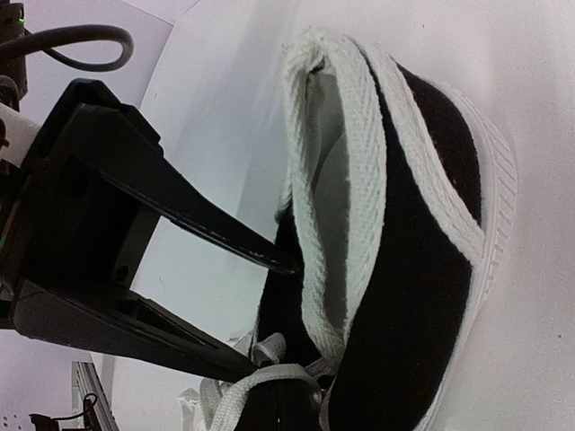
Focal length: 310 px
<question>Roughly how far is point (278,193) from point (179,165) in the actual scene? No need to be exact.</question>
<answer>17cm</answer>
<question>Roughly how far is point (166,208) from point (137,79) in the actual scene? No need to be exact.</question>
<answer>57cm</answer>
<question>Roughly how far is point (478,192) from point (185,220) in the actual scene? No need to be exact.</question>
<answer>8cm</answer>
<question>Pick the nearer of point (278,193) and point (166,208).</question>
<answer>point (166,208)</answer>
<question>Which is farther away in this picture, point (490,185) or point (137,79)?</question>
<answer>point (137,79)</answer>
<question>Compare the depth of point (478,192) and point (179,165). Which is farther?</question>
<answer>point (179,165)</answer>
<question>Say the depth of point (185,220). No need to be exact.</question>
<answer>9cm</answer>
